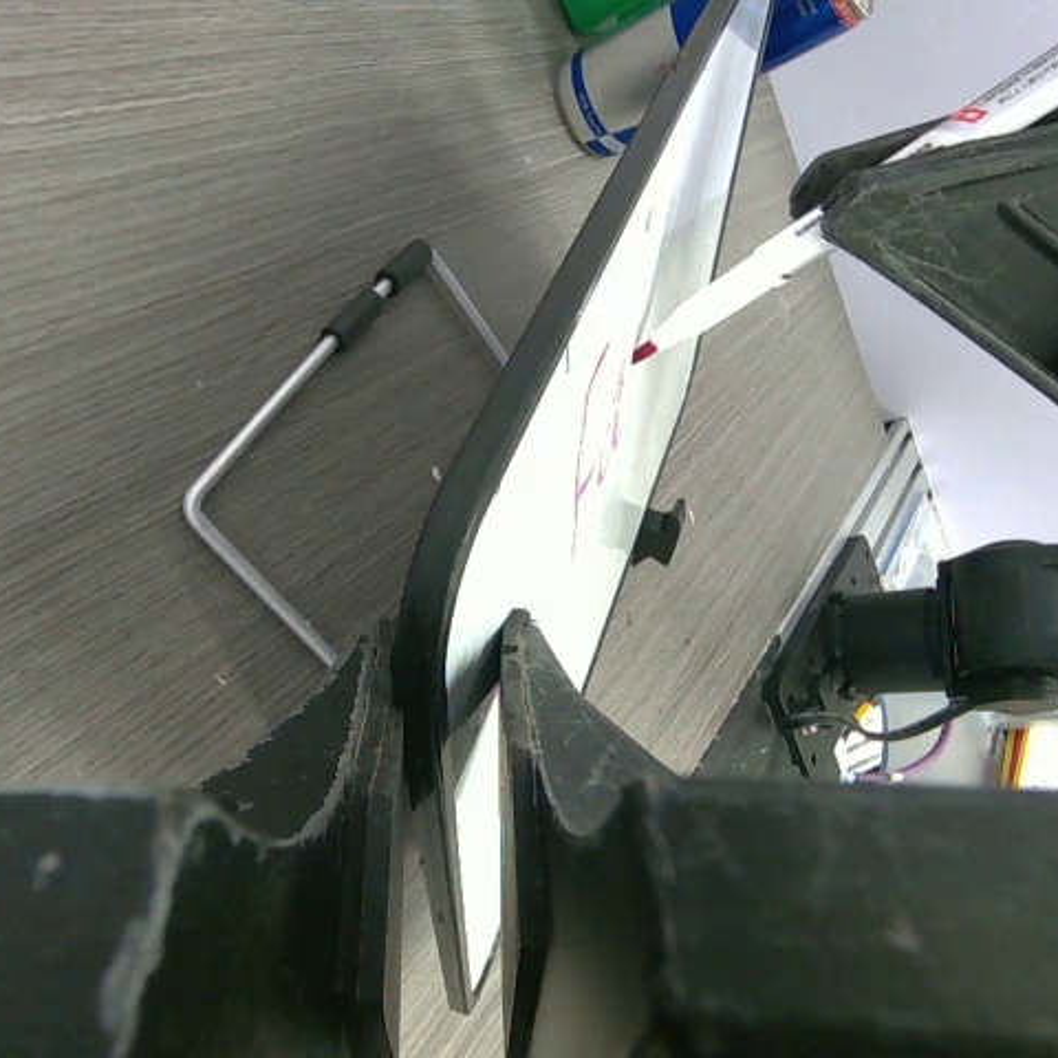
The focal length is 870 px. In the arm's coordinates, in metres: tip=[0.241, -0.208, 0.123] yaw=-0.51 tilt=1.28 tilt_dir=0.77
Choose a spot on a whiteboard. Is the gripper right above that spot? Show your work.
Whiteboard: pixel (516, 463)
Where the gripper would land: (150, 689)
Offset right in the image ≈ -0.018 m, ignoring height (the point only appears right of the landing spot because of the viewpoint)
Offset up in the image ≈ 0.020 m
Image right, in the arm's axes = (cos(yaw), sin(yaw)) = (cos(-0.51), sin(-0.51)) = (0.873, -0.488)
Image up, in the arm's axes = (-sin(yaw), cos(yaw)) = (0.488, 0.873)
Move = offset right × image right + offset up × image up = -0.018 × (0.873, -0.488) + 0.020 × (0.488, 0.873) = (-0.006, 0.026) m
Goal = tip + move = (0.241, -0.208) + (-0.006, 0.026) = (0.235, -0.182) m
Length of the move = √((-0.006)² + 0.026²) = 0.027 m
Lined up (within 0.02 m)? 0.027 ≥ 0.02, so no
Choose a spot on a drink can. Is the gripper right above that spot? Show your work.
Drink can: pixel (609, 82)
Where the gripper would land: (150, 689)
Offset right in the image ≈ 0.178 m
Offset up in the image ≈ 0.293 m
Image right, in the arm's axes = (cos(yaw), sin(yaw)) = (cos(-0.51), sin(-0.51)) = (0.873, -0.488)
Image up, in the arm's axes = (-sin(yaw), cos(yaw)) = (0.488, 0.873)
Move = offset right × image right + offset up × image up = 0.178 × (0.873, -0.488) + 0.293 × (0.488, 0.873) = (0.298, 0.169) m
Goal = tip + move = (0.241, -0.208) + (0.298, 0.169) = (0.539, -0.039) m
Length of the move = √(0.298² + 0.169²) = 0.343 m
Lined up (within 0.02 m)? 0.343 ≥ 0.02, so no
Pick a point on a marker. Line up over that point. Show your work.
Marker: pixel (785, 247)
Where the gripper would land: (150, 689)
Offset right in the image ≈ 0.063 m
Offset up in the image ≈ 0.089 m
Image right, in the arm's axes = (cos(yaw), sin(yaw)) = (cos(-0.51), sin(-0.51)) = (0.873, -0.488)
Image up, in the arm's axes = (-sin(yaw), cos(yaw)) = (0.488, 0.873)
Move = offset right × image right + offset up × image up = 0.063 × (0.873, -0.488) + 0.089 × (0.488, 0.873) = (0.098, 0.047) m
Goal = tip + move = (0.241, -0.208) + (0.098, 0.047) = (0.339, -0.161) m
Length of the move = √(0.098² + 0.047²) = 0.109 m
Lined up to begin with (within 0.02 m)? 0.109 ≥ 0.02, so no
